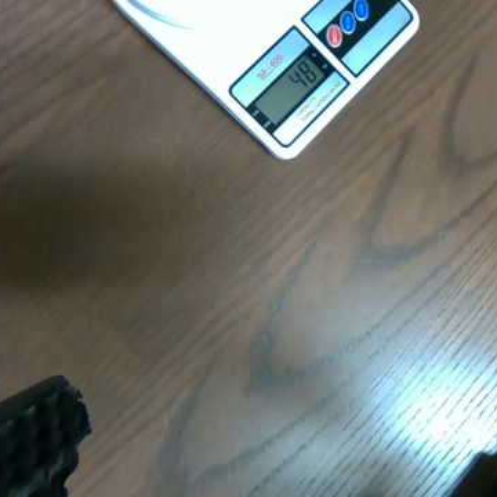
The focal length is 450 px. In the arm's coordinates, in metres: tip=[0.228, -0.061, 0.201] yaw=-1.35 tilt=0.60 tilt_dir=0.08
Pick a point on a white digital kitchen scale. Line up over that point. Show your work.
White digital kitchen scale: pixel (283, 55)
Where the gripper would land: (263, 341)
Offset right in the image ≈ 0.008 m
Offset up in the image ≈ 0.193 m
Image right, in the arm's axes = (cos(yaw), sin(yaw)) = (cos(-1.35), sin(-1.35)) = (0.219, -0.976)
Image up, in the arm's axes = (-sin(yaw), cos(yaw)) = (0.976, 0.219)
Move = offset right × image right + offset up × image up = 0.008 × (0.219, -0.976) + 0.193 × (0.976, 0.219) = (0.190, 0.034) m
Goal = tip + move = (0.228, -0.061) + (0.190, 0.034) = (0.418, -0.027) m
Distance to move = √(0.190² + 0.034²) = 0.193 m
Lined up before moving (within 0.02 m)? 0.193 ≥ 0.02, so no
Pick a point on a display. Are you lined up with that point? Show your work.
Display: pixel (301, 78)
Where the gripper would land: (263, 341)
Offset right in the image ≈ 0.022 m
Offset up in the image ≈ 0.179 m
Image right, in the arm's axes = (cos(yaw), sin(yaw)) = (cos(-1.35), sin(-1.35)) = (0.219, -0.976)
Image up, in the arm's axes = (-sin(yaw), cos(yaw)) = (0.976, 0.219)
Move = offset right × image right + offset up × image up = 0.022 × (0.219, -0.976) + 0.179 × (0.976, 0.219) = (0.180, 0.018) m
Goal = tip + move = (0.228, -0.061) + (0.180, 0.018) = (0.408, -0.043) m
Distance to move = √(0.180² + 0.018²) = 0.181 m
Lined up (within 0.02 m)? 0.181 ≥ 0.02, so no
